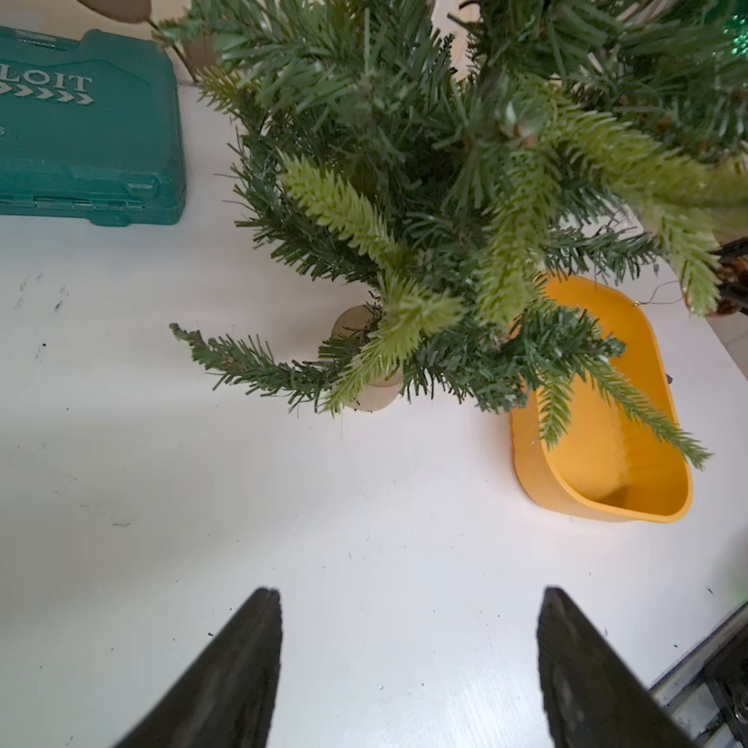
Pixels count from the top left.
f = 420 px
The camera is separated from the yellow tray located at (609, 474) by 436 mm.
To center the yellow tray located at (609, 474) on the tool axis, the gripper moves 208 mm to the right and 197 mm down.
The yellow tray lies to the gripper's right.
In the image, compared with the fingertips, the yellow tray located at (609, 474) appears higher.
